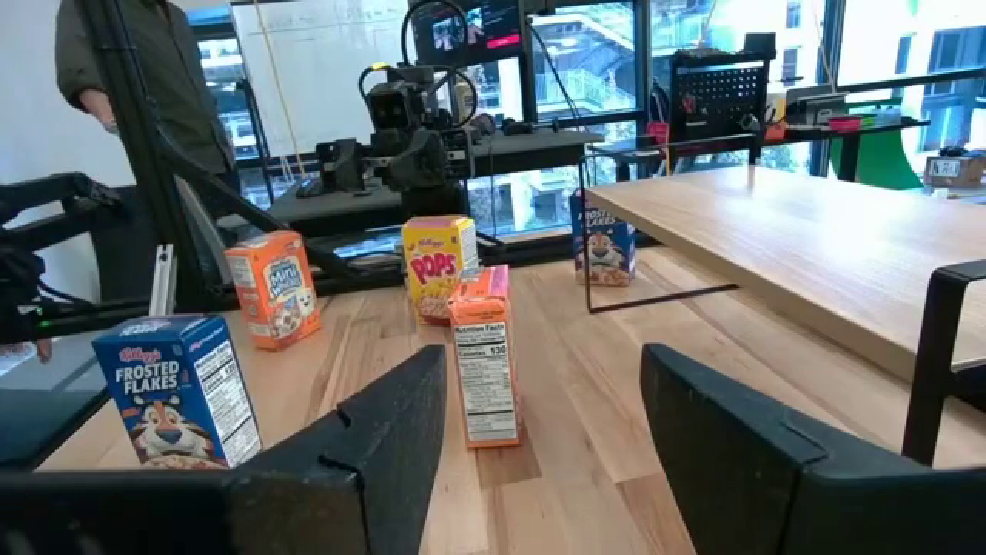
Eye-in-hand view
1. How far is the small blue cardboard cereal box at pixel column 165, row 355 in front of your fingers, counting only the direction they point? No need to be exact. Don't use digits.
eight inches
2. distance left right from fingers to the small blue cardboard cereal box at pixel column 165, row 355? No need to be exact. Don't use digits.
left nine inches
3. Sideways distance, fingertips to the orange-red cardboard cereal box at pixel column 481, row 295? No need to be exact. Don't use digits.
left one inch
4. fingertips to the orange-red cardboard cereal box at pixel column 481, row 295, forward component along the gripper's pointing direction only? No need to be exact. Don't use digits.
nine inches
